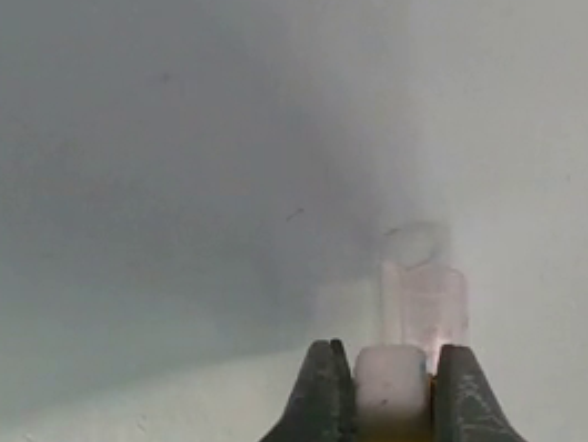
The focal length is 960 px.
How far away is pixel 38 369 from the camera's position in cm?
13.3

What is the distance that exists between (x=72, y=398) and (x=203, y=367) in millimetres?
20

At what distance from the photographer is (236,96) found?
0.444ft

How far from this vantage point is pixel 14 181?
4.89 inches

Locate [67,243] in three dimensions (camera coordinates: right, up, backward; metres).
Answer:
(-0.029, -0.003, -0.130)

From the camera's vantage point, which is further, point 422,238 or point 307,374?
point 422,238

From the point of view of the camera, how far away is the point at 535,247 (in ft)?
0.571

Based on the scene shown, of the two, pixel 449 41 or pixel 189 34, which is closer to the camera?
pixel 189 34

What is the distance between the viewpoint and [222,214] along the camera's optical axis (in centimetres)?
14.0

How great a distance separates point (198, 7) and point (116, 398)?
0.184 feet

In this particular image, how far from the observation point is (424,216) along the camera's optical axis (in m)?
0.159

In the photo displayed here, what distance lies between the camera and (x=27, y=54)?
0.121 m

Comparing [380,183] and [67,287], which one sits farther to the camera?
[380,183]

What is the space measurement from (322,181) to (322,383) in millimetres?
36

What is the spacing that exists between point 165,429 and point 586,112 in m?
0.092

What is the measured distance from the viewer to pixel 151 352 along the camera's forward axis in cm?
14.1

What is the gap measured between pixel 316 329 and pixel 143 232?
3.5 cm

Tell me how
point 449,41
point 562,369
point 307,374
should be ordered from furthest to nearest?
point 562,369 > point 449,41 > point 307,374

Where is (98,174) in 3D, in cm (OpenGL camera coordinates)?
(-2.5, 0.6, -12.9)

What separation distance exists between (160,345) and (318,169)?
0.035 metres

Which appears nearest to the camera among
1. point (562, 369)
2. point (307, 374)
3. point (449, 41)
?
point (307, 374)

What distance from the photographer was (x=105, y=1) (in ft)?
0.404

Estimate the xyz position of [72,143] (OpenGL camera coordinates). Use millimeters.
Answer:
(-28, 10, -126)
